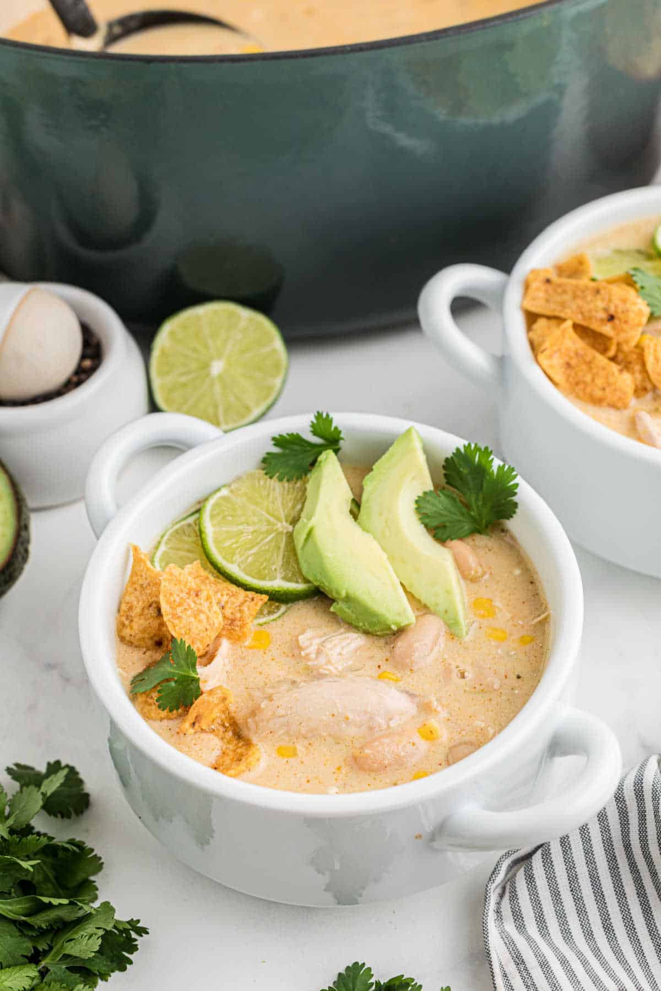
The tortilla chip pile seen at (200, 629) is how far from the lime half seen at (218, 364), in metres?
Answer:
Just about 0.154 m.
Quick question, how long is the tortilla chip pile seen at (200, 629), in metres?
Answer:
around 0.068 m
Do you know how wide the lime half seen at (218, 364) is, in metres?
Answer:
About 0.046 m, judging by the image.
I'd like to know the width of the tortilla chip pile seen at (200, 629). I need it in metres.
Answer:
It measures about 0.038 m.
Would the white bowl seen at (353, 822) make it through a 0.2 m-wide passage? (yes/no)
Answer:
Yes.
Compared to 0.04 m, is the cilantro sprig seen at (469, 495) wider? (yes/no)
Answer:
No.
